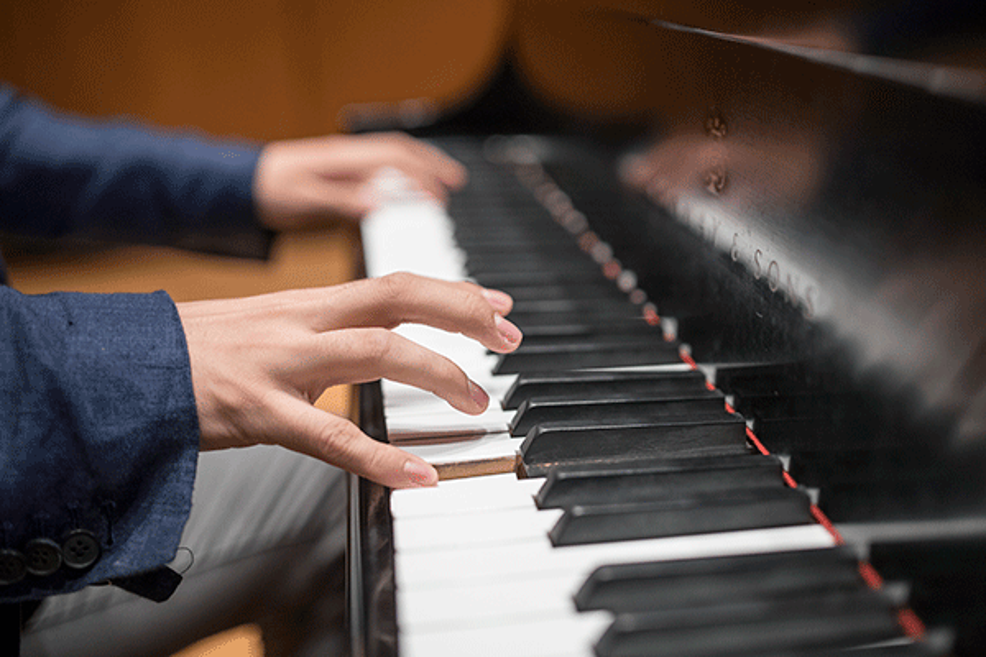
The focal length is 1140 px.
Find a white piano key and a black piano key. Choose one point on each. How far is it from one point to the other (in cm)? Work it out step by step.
White piano key: pixel (589, 554), depth ≈ 39.1 cm
Black piano key: pixel (717, 580), depth ≈ 36.9 cm
Offset in the image plane ≈ 4.0 cm
Depth offset = 39.1 − 36.9 = 2.2 cm
Straight-line distance = √(offset in the image plane² + depth offset²) = √(4.0² + 2.2²) = 4.6 cm
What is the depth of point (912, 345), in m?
0.358
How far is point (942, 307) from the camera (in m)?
0.347
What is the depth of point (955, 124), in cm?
34.5
